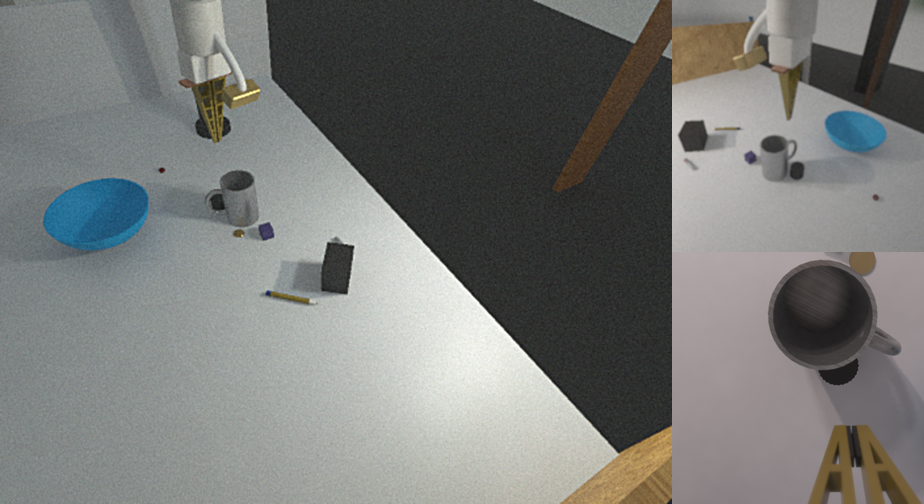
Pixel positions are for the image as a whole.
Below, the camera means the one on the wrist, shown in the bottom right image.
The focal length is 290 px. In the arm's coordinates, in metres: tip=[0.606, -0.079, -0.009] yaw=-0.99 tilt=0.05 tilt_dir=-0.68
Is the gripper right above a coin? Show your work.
Coin: at (862, 261)
Spot straight below the gripper: (835, 367)
Gap right in the image ≈ 0.032 m
Gap up in the image ≈ 0.065 m
Image right, in the arm's axes = (cos(yaw), sin(yaw)) = (cos(-0.99), sin(-0.99)) = (0.549, -0.836)
Image up, in the arm's axes = (-sin(yaw), cos(yaw)) = (0.836, 0.549)
Move = gap right × image right + gap up × image up = 0.032 × (0.549, -0.836) + 0.065 × (0.836, 0.549) = (0.072, 0.009) m
Goal = tip + move = (0.606, -0.079) + (0.072, 0.009) = (0.678, -0.070) m
Length of the move = √(0.072² + 0.009²) = 0.073 m
Lined up (within 0.02 m)? 0.073 ≥ 0.02, so no
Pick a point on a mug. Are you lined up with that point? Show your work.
Mug: at (826, 316)
Spot straight below the gripper: (835, 367)
Gap right in the image ≈ -0.001 m
Gap up in the image ≈ 0.017 m
Image right, in the arm's axes = (cos(yaw), sin(yaw)) = (cos(-0.99), sin(-0.99)) = (0.549, -0.836)
Image up, in the arm's axes = (-sin(yaw), cos(yaw)) = (0.836, 0.549)
Move = gap right × image right + gap up × image up = -0.001 × (0.549, -0.836) + 0.017 × (0.836, 0.549) = (0.014, 0.010) m
Goal = tip + move = (0.606, -0.079) + (0.014, 0.010) = (0.620, -0.069) m
Length of the move = √(0.014² + 0.010²) = 0.017 m
Lined up (within 0.02 m)? 0.017 < 0.02, so yes
